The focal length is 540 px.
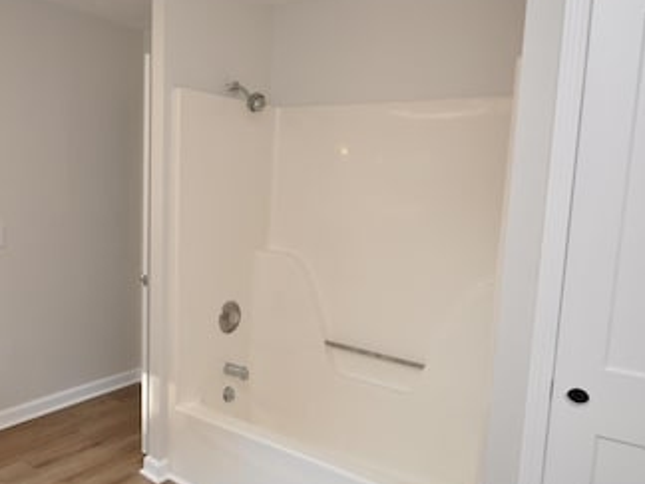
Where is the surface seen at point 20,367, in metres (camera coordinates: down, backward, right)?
(0.74, -2.96, -1.78)

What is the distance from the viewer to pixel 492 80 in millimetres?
2642

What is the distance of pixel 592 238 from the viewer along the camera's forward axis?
62.3 inches

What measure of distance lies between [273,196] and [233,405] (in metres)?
1.20

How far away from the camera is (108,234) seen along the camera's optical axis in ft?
11.2

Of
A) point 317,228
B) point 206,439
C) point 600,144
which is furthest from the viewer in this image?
point 317,228

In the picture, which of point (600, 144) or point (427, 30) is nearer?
point (600, 144)

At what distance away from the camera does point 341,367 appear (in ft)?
9.78

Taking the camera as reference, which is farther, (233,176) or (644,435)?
(233,176)

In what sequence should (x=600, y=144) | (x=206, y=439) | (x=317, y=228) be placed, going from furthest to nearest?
1. (x=317, y=228)
2. (x=206, y=439)
3. (x=600, y=144)

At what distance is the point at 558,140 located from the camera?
5.17 feet

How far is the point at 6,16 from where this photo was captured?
106 inches

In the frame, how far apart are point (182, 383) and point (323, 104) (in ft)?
5.52

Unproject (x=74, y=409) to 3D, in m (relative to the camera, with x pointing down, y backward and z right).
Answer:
(1.05, -3.21, -1.56)

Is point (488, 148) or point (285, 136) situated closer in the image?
point (488, 148)

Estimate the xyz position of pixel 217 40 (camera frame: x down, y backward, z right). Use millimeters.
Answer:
(-1036, -2728, -551)

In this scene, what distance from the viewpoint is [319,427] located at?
299 cm

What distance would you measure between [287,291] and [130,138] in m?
1.51

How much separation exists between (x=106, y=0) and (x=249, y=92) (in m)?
0.96

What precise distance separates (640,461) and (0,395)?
2976 millimetres

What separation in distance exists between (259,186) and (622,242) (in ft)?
6.27

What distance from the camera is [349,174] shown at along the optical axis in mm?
2965

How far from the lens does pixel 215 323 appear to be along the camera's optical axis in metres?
2.82
